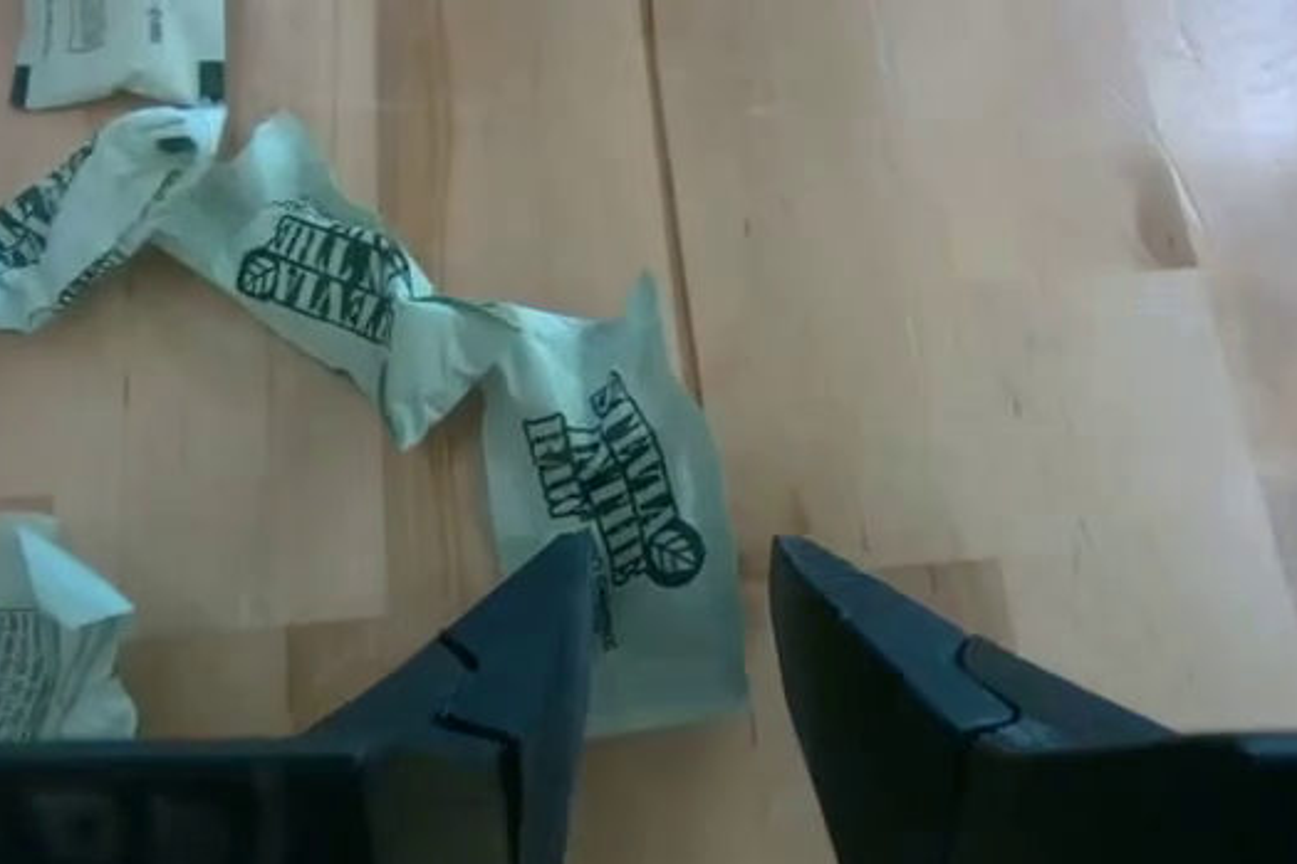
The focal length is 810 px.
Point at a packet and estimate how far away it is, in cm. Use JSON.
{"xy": [100, 48], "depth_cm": 11.7}
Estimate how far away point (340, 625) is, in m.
0.11
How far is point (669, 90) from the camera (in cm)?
13.0
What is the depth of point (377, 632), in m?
0.11
